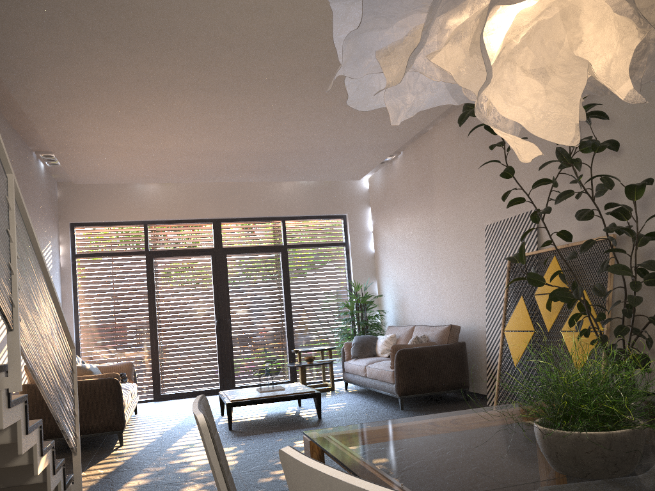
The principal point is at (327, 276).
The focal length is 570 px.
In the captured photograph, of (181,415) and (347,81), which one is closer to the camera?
(347,81)

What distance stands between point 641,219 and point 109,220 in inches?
294

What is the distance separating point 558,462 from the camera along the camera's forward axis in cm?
128

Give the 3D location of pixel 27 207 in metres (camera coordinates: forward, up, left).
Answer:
(6.89, 0.84, 3.65)

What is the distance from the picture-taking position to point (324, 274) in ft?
32.8

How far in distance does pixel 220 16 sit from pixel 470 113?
205cm

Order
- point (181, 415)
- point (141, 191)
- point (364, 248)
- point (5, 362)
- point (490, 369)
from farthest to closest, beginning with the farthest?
point (364, 248) → point (141, 191) → point (181, 415) → point (490, 369) → point (5, 362)

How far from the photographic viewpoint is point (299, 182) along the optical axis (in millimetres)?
9845

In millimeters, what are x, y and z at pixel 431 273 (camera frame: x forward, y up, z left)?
(7923, 38, -1454)

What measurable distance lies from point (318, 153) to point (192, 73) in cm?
302

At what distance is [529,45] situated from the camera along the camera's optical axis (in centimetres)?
117

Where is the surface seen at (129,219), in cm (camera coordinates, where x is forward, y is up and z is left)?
(905, 91, 316)

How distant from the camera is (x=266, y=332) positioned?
9.63m

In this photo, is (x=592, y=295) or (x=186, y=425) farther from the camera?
(x=186, y=425)

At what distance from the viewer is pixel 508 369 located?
18.5ft

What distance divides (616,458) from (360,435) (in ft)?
2.80

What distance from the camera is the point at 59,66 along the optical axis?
4.82 meters

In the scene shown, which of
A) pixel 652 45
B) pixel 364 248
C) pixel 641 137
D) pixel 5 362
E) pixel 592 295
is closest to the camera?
pixel 652 45

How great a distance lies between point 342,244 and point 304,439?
26.7 feet

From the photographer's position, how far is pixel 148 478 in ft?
14.2

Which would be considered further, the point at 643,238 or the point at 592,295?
the point at 592,295

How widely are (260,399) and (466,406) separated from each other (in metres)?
2.29

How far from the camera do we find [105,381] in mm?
5638
